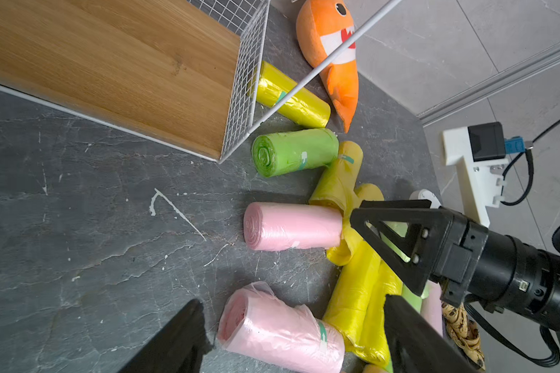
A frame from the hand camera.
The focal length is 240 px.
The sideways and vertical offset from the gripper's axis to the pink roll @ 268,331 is 2cm left and 13cm down.
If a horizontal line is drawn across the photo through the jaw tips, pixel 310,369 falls below it.
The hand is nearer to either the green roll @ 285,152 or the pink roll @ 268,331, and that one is the pink roll.
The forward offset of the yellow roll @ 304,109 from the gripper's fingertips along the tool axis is 31cm.
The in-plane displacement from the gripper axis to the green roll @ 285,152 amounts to 1cm left and 2cm down.
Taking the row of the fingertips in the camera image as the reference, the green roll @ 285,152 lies above it.
